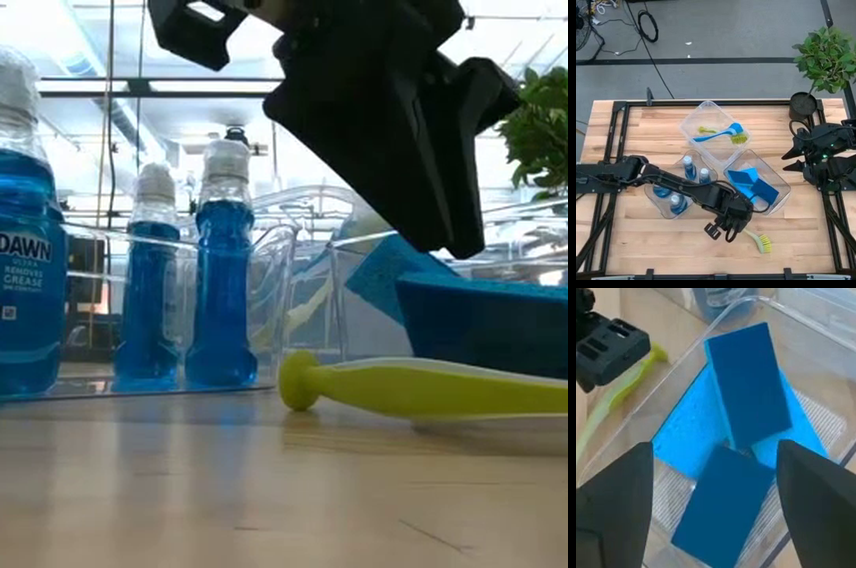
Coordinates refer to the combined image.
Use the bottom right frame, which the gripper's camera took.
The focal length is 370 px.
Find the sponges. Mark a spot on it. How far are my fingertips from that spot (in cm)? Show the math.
Where the fingertips would meet: at (718, 456), depth ≈ 10.9 cm
Sponges: at (745, 397), depth ≈ 33.6 cm
Forward = object depth - fingertip depth = 33.6 - 10.9 = 22.7 cm
Right of the fingertips ≈ 4.7 cm
Down from the fingertips ≈ -1.5 cm
Total distance = sqrt(forward^2 + right^2 + down^2) = sqrt(22.7^2 + 4.7^2 + (-1.5)^2) = 23.2 cm
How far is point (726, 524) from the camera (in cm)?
33.7
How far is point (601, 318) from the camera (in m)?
0.303
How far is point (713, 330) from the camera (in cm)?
44.9
